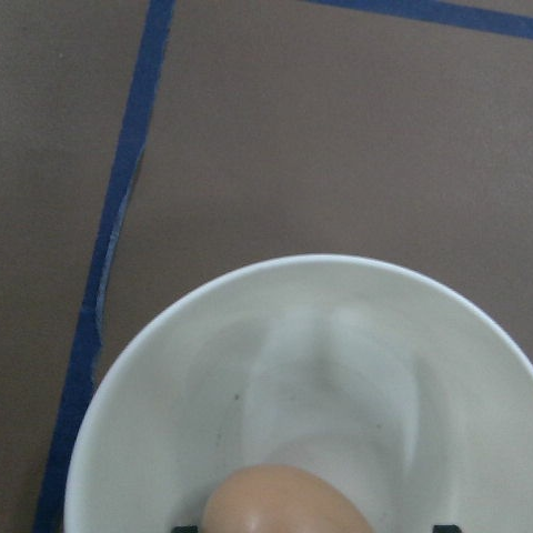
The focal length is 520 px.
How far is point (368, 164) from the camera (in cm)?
19.3
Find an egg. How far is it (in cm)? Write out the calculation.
Location: (280, 500)
Endpoints: (210, 499), (348, 499)
Span in the image = 348 - 210 = 138 px
Actual span ~ 4.4 cm
Depth = focal length * actual span / span in the image = 520 * 4.4 / 138 = 16.6 cm
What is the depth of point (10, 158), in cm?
18.6
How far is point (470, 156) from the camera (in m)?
0.196
